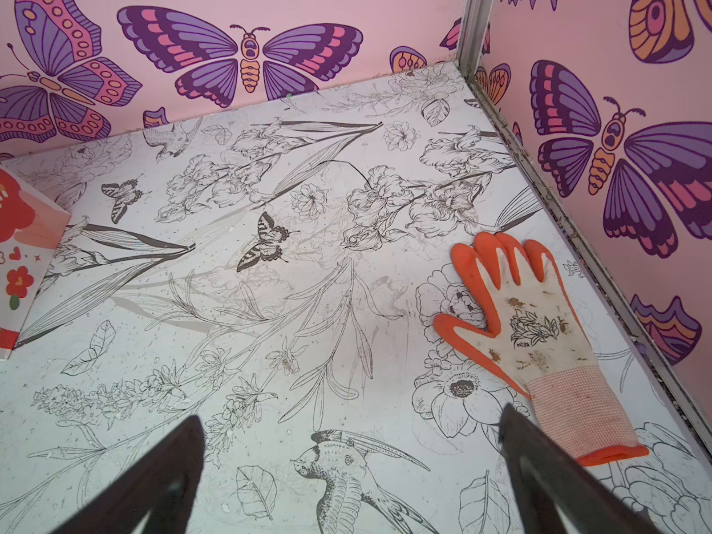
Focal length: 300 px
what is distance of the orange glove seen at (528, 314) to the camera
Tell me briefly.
From the lens, the orange glove seen at (528, 314) is about 30.5 cm away.

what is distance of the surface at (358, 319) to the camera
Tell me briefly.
From the lens, the surface at (358, 319) is about 33.9 cm away.

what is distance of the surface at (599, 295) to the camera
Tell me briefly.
From the lens, the surface at (599, 295) is about 32.9 cm away.

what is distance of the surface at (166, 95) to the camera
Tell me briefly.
From the lens, the surface at (166, 95) is about 54.0 cm away.

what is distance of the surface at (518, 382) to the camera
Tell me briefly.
From the lens, the surface at (518, 382) is about 28.1 cm away.

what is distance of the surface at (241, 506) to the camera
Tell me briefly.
From the lens, the surface at (241, 506) is about 26.9 cm away.

